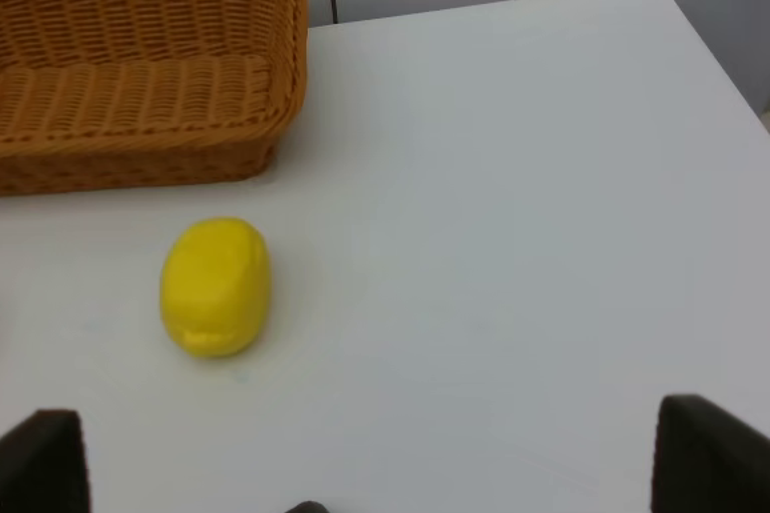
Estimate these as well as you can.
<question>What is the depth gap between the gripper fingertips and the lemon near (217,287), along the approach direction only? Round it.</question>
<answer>About 0.28m</answer>
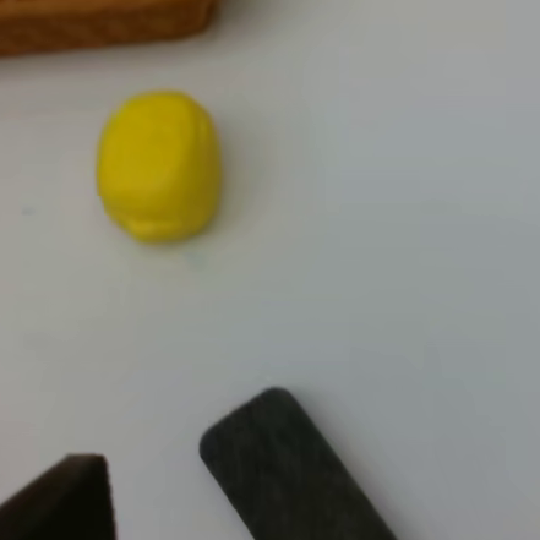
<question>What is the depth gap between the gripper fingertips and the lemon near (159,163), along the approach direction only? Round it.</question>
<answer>About 0.25m</answer>
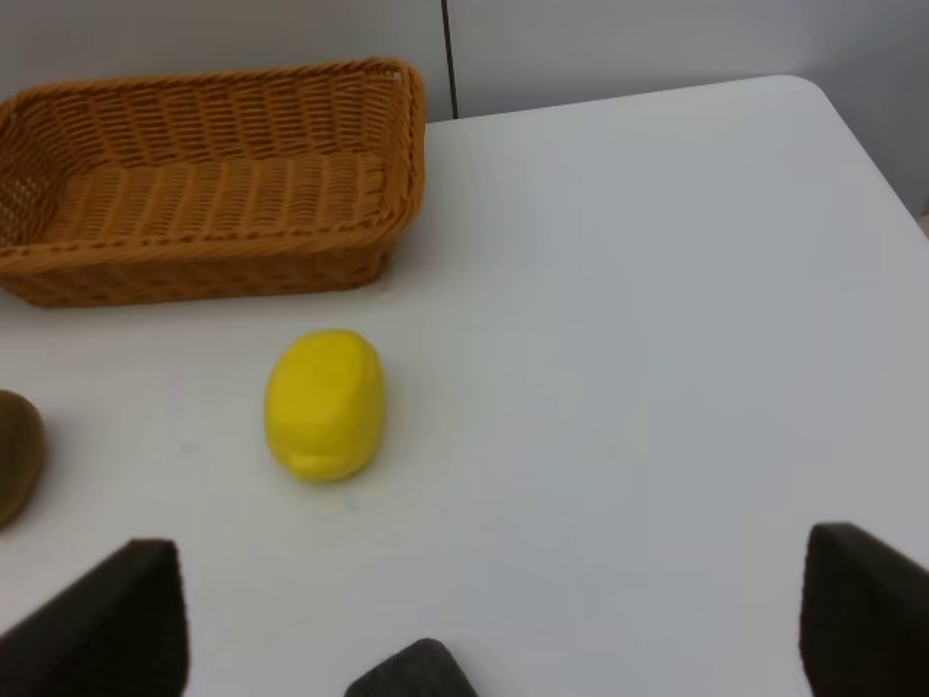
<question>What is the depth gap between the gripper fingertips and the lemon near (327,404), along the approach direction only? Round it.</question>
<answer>About 0.28m</answer>
